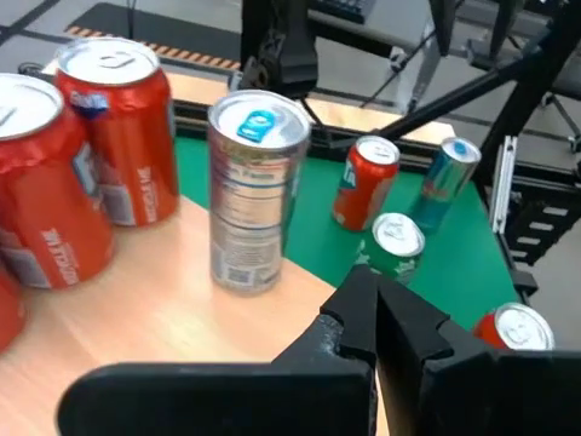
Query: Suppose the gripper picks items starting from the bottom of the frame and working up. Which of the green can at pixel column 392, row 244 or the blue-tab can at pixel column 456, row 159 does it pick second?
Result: The blue-tab can.
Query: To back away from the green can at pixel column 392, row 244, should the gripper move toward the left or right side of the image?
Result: Left.
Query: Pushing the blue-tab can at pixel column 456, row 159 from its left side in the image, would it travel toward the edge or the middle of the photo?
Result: The edge.
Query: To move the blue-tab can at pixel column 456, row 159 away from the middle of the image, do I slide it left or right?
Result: Right.
